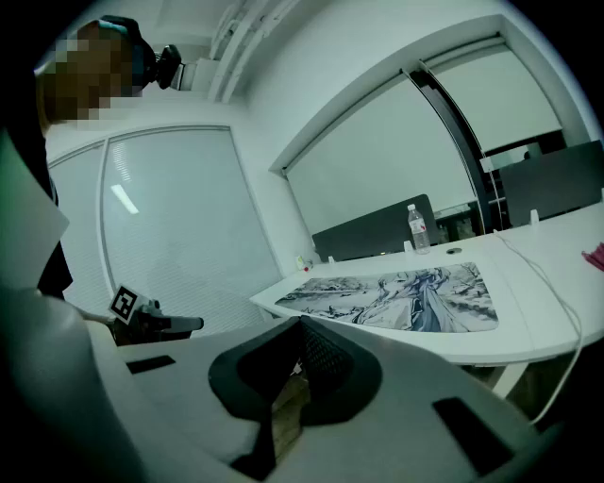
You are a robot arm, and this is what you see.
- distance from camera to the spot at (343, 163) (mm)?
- 932 millimeters.
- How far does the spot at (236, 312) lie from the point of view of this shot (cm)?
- 92.9 centimeters.
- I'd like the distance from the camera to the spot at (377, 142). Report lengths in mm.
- 726 millimeters.
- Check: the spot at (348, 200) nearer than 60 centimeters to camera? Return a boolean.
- False
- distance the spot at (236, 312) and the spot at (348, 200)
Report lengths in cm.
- 116.0 centimeters.
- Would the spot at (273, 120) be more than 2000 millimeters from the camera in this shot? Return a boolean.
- False
